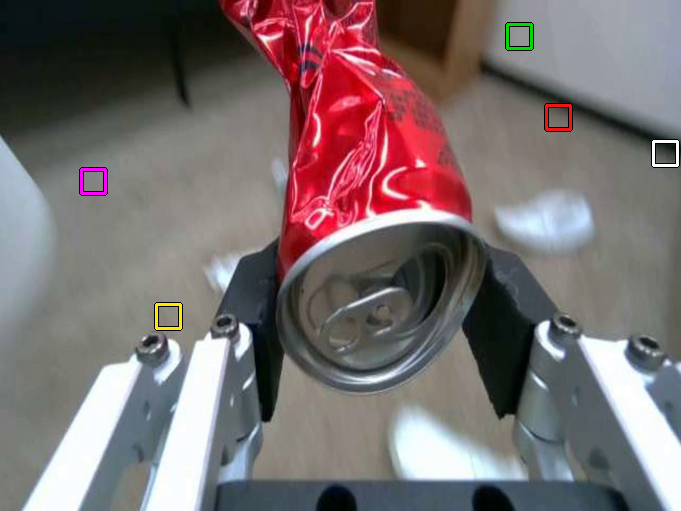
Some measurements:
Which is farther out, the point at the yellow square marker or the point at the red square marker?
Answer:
point at the red square marker
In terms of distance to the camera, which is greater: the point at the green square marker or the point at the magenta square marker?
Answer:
point at the green square marker
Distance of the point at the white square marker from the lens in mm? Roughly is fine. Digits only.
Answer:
1087
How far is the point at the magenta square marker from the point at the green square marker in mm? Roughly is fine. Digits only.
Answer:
1355
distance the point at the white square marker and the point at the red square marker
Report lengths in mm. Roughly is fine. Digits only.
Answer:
316
